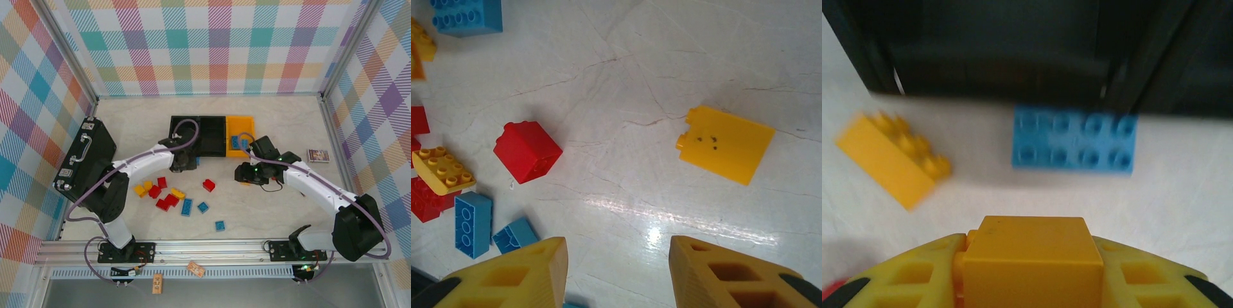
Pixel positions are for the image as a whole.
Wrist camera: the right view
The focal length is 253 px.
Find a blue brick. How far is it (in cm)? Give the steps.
Position in the image: (1074, 140)
Edge pixels: (1012, 136), (1135, 143)
Span in the image = sqrt((1135 - 1012)**2 + (143 - 136)**2) = 123 px
Physical span ~ 6.3 cm
Distance = focal length * physical span / span in the image = 253 * 6.3 / 123 = 13.0 cm
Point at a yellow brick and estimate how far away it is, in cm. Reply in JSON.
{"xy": [1032, 267], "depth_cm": 5.9}
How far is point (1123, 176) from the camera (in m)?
0.150
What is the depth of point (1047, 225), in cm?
8.1
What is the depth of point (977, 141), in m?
0.148
